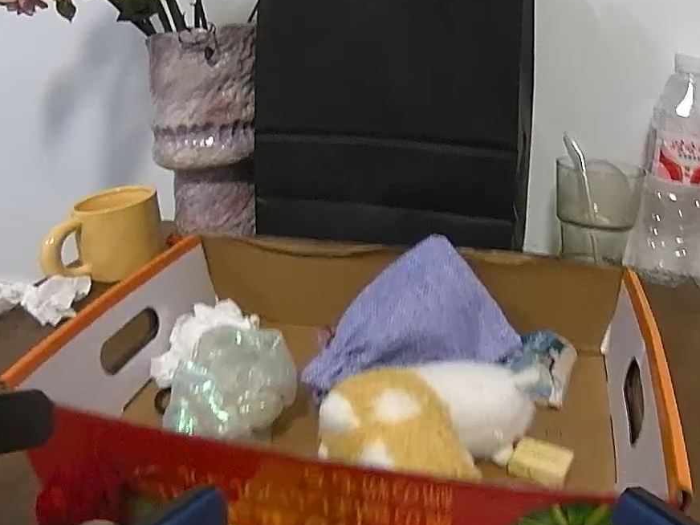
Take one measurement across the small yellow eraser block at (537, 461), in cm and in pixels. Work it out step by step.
Actual span ≈ 3.1 cm
Edge pixels: (513, 453), (568, 471)
Apparent span = √((568 - 513)² + (471 - 453)²) = 58 px
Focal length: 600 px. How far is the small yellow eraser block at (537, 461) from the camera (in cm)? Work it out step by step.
Distance = focal length × actual span / apparent span = 600 × 3.1 / 58 = 32.1 cm
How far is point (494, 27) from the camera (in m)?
0.428
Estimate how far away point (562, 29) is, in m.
0.512
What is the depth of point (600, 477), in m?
0.316
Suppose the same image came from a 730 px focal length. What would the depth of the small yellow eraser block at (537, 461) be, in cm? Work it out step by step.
Distance = focal length × actual span / apparent span = 730 × 3.1 / 58 = 39.0 cm
